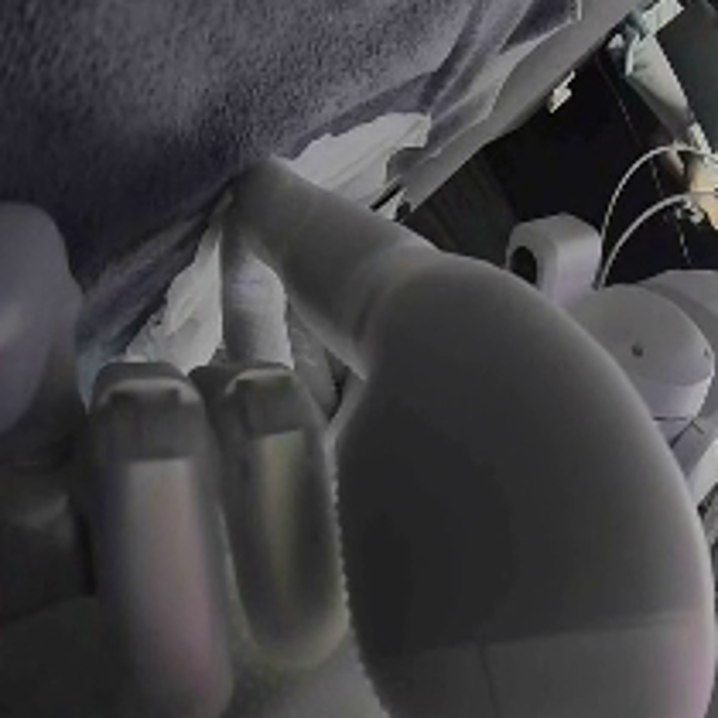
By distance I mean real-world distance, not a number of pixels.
d(the spot at pixel (x=114, y=121), the spot at pixel (x=258, y=90)) ... 0.033 m
the spot at pixel (x=658, y=56) distance from viewpoint ... 0.982 m
d(the spot at pixel (x=49, y=169), the spot at pixel (x=158, y=59)) ... 0.022 m
true distance the spot at pixel (x=42, y=193) to the spot at pixel (x=658, y=56) ... 1.402 m
viewer distance to the spot at pixel (x=158, y=59) ... 0.060 m
depth of the spot at pixel (x=258, y=90) ... 0.087 m
the spot at pixel (x=114, y=121) observed depth ... 0.063 m
